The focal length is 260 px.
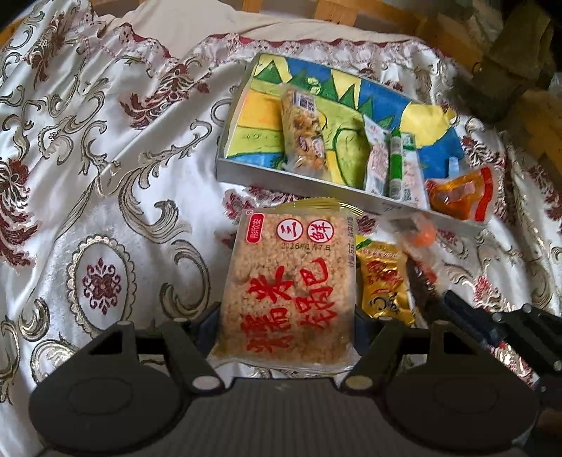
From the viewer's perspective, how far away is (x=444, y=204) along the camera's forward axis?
0.28 meters

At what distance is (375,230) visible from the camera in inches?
10.84

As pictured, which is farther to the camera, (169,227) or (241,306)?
(169,227)

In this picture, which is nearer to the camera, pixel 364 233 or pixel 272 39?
pixel 364 233

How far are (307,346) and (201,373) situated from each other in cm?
6.8

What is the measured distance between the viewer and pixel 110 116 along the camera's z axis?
0.23m

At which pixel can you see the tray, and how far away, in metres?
(302, 182), 0.250 metres

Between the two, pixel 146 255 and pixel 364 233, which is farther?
pixel 364 233

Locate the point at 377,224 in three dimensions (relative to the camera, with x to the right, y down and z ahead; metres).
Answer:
(0.106, -0.023, 0.281)

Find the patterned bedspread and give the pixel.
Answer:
(105, 175)

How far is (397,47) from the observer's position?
18.48 inches

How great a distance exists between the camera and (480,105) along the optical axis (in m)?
0.36

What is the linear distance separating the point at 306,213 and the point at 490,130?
546mm

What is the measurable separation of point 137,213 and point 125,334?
166 millimetres

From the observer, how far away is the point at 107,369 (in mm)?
56

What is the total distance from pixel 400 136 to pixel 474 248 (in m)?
0.19

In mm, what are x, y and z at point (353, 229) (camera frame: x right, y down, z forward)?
(41, -9, 150)

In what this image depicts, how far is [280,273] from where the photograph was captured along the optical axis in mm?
138

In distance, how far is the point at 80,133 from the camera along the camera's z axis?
0.21 metres
